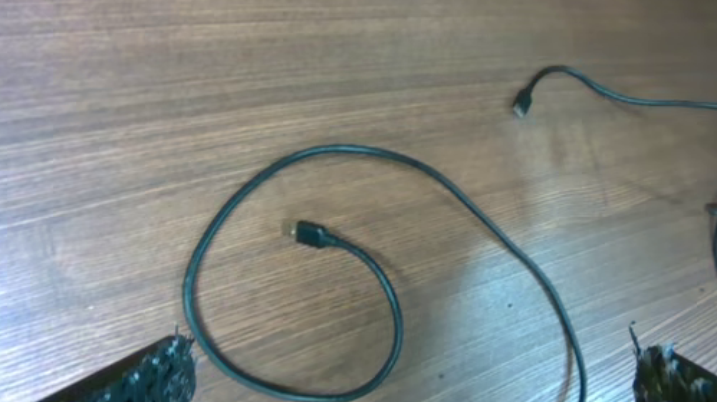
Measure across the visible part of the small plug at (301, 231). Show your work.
Actual span: about 3.5 cm
Opposite edges: (283, 226), (333, 240)
Span in pixels = sqrt((333 - 283)^2 + (240 - 226)^2) = 52 px
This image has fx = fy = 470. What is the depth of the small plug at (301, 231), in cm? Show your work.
Distance = focal length * actual span / span in pixels = 470 * 3.5 / 52 = 31.6 cm
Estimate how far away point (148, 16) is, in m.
0.31
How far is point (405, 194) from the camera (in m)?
0.36
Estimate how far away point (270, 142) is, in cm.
32.6
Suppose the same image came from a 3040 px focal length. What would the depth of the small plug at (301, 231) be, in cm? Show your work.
Distance = focal length * actual span / span in pixels = 3040 * 3.5 / 52 = 204.6 cm
